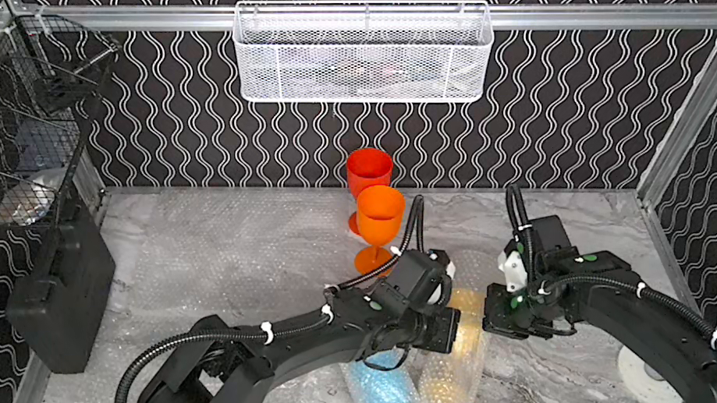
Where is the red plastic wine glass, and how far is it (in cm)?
(370, 166), 108.4 cm
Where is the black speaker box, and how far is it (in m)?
(58, 309), 0.830 m
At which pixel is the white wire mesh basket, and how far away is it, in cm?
(337, 45), 61.0 cm
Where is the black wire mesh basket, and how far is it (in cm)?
(8, 150), 95.5 cm
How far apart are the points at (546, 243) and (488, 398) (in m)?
0.322
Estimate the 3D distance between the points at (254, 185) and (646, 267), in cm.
79.7
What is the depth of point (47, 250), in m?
0.888
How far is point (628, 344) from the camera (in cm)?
59.9
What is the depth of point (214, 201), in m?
1.208
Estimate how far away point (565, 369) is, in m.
0.977
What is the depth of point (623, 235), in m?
1.162
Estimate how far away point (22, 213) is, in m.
0.788
